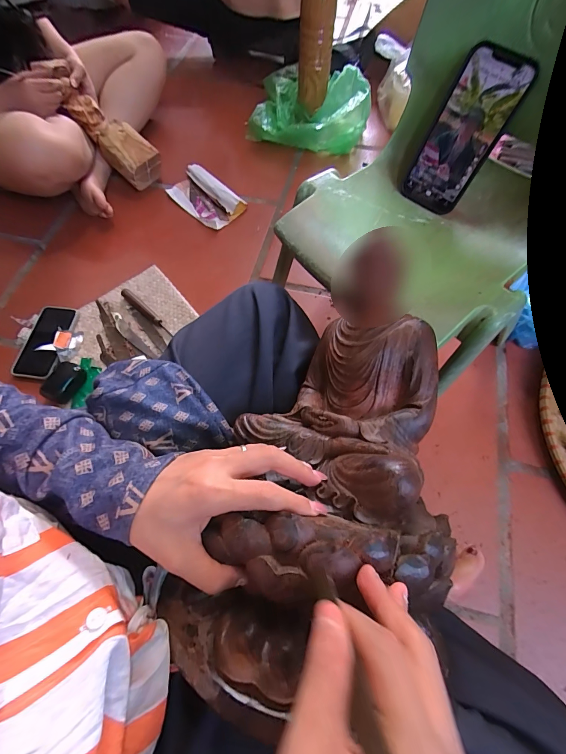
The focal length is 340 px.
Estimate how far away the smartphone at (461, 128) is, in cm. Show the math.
Edge pixels: (513, 51), (430, 212)
Physical size across the line of sight ~ 22.4 cm
Size in pixels = sqrt((513 - 430)**2 + (212 - 51)**2) = 181 px
Distance from the camera = focal length * physical size / size in pixels = 340 * 22.4 / 181 = 42.1 cm
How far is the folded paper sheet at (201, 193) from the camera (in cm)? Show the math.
Edge pixels: (186, 168), (242, 213)
Physical size across the line of sight ~ 17.8 cm
Size in pixels = sqrt((242 - 186)**2 + (213 - 168)**2) = 72 px
Distance from the camera = focal length * physical size / size in pixels = 340 * 17.8 / 72 = 84.1 cm
